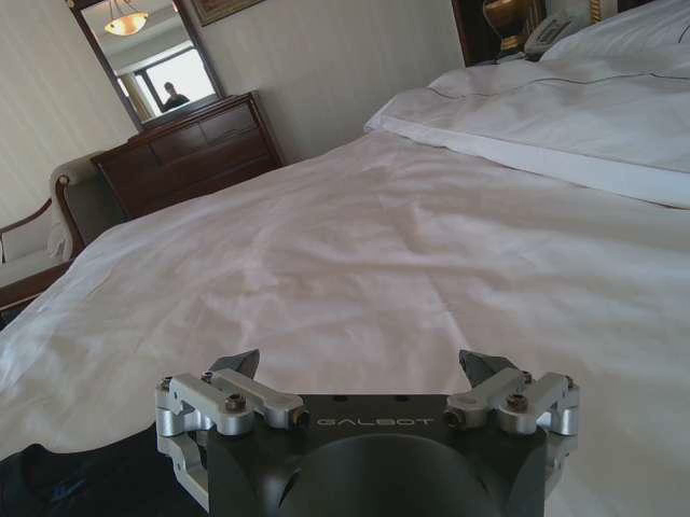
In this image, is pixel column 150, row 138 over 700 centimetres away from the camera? no
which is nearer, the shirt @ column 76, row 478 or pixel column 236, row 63 shirt @ column 76, row 478
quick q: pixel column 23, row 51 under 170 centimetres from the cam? no
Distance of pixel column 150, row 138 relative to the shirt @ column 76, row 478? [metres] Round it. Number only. 2.75
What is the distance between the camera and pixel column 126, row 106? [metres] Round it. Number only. 3.04
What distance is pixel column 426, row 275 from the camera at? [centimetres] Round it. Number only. 52
